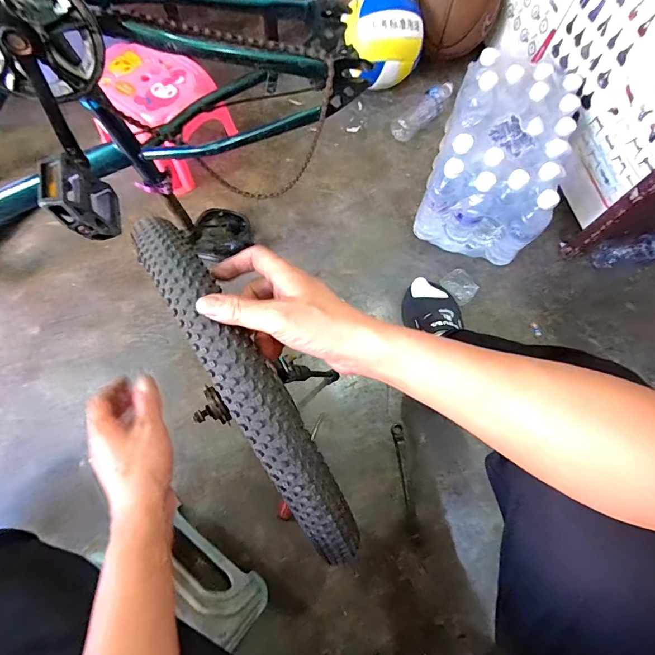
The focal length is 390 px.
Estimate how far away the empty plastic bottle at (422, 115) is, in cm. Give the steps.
Edge pixels: (394, 138), (453, 84)
Actual size: about 20.5 cm
Size in pixels = sqrt((453 - 394)^2 + (138 - 84)^2) = 80 px
Distance from the camera = focal length * actual size / size in pixels = 390 * 20.5 / 80 = 99.9 cm
